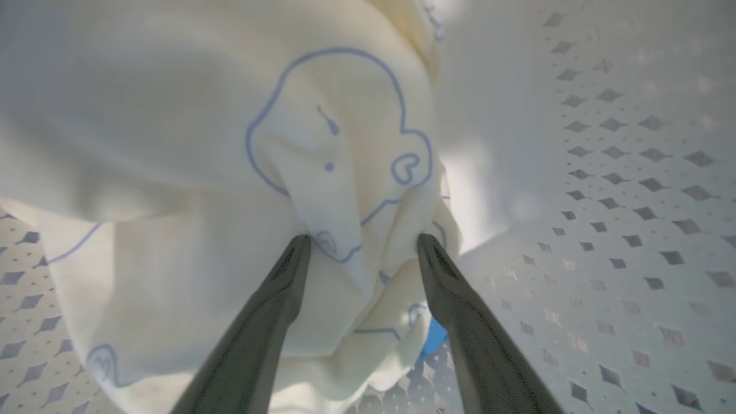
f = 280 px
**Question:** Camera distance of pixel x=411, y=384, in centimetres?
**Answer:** 13.2

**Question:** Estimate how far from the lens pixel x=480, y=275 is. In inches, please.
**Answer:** 5.9

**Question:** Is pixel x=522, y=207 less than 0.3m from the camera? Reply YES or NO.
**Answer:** YES.

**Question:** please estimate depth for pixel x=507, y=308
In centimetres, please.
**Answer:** 13.2

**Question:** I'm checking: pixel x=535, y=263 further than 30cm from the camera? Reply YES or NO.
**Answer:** NO.

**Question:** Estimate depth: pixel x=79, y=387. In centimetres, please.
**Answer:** 12.6

